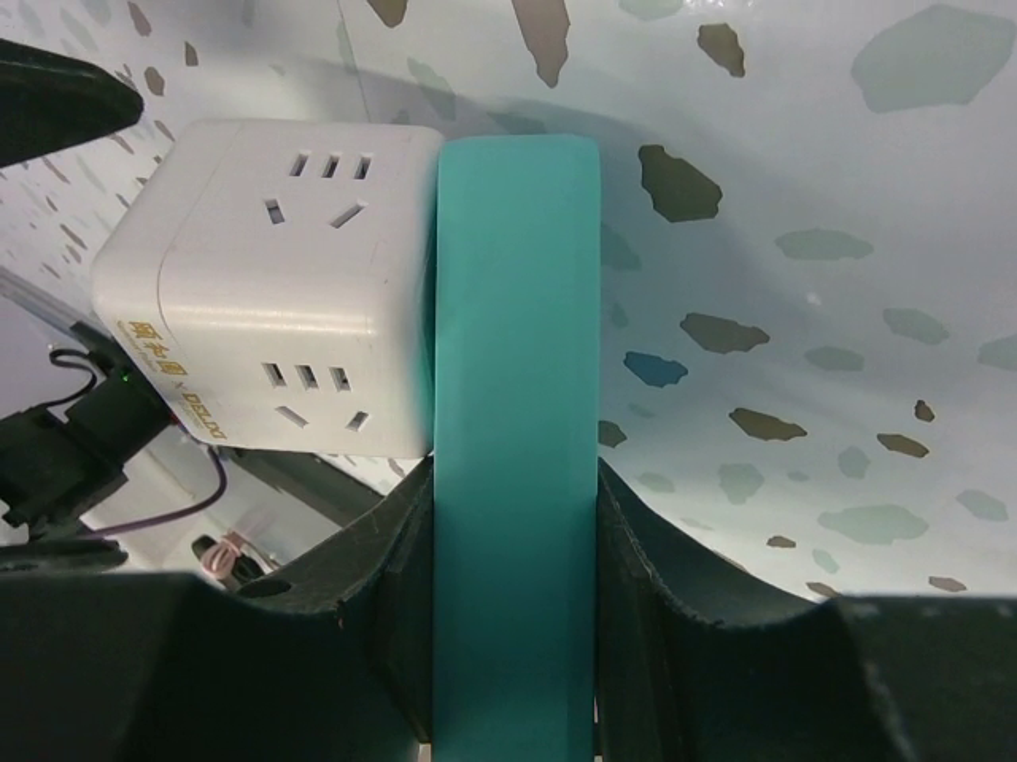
To help someone find the cube seen at (270, 286), should I tell them to look left of the teal socket strip in the image?
=> Yes
If the photo were cut vertically halfway between the teal socket strip and the cube seen at (270, 286), would the cube seen at (270, 286) be on the right or left piece?
=> Left
